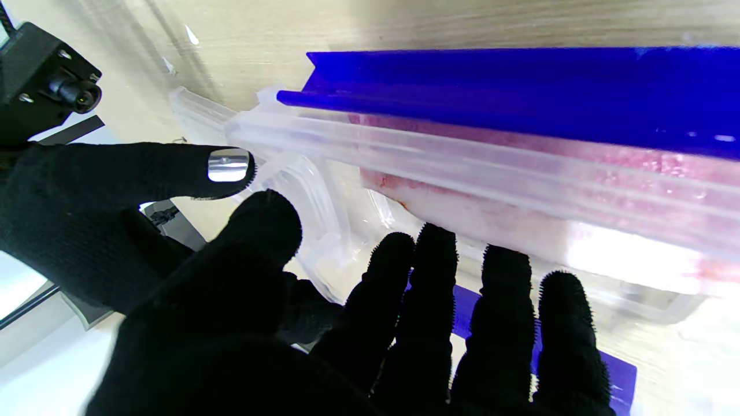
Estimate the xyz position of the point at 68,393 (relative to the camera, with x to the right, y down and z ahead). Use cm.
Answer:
(-61.0, 36.2, 60.8)

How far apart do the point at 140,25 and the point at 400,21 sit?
23.4cm

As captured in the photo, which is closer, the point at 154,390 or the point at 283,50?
the point at 154,390

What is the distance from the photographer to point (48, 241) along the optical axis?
0.444 ft

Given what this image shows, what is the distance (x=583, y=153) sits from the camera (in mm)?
75

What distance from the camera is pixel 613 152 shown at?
0.074m

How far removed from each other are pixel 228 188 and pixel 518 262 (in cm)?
12.0

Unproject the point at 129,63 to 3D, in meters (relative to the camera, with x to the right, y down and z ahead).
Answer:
(-0.239, -0.138, 0.298)

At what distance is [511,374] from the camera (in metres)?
0.100

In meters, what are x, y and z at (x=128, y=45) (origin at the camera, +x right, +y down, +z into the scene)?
(-0.220, -0.144, 0.274)

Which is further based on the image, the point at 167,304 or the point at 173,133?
the point at 173,133

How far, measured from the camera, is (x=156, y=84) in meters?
0.290

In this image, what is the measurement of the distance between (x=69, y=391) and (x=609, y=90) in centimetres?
94.1

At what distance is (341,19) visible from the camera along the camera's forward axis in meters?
0.136

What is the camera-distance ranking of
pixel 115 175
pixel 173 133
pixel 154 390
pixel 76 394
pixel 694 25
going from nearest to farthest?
pixel 154 390, pixel 694 25, pixel 115 175, pixel 173 133, pixel 76 394

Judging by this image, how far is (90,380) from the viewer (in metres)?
0.627

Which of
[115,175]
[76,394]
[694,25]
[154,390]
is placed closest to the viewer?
[154,390]

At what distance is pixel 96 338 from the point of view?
723 millimetres

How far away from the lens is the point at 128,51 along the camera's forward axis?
283 millimetres

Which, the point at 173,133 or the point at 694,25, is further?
the point at 173,133

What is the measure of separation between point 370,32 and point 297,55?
5.2cm

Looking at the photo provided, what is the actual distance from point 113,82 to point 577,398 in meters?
0.491

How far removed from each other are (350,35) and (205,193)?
0.092 meters
